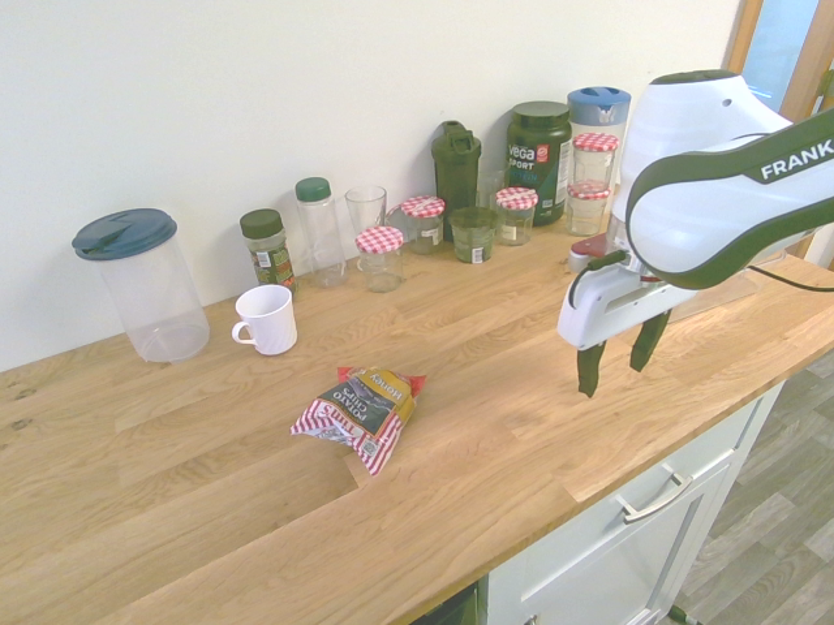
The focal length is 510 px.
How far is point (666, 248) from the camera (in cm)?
36.2
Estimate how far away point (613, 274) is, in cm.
50.3
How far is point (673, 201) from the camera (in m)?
0.350
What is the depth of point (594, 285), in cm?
49.1
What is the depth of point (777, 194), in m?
0.307
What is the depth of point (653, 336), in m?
0.604
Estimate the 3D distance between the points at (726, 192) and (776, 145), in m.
0.036
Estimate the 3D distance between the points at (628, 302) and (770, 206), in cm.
22.1
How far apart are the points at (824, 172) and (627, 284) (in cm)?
22.6
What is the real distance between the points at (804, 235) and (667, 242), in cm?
11.6
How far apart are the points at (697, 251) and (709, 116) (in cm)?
14.0
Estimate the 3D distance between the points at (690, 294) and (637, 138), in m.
0.221
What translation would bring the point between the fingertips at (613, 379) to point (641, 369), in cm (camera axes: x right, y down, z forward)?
3.9, -1.2, 0.7
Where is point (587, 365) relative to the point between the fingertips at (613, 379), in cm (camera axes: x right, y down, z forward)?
-4.9, -2.3, -5.0
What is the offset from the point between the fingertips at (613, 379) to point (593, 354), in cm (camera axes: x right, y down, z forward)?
-4.9, -3.6, -7.1
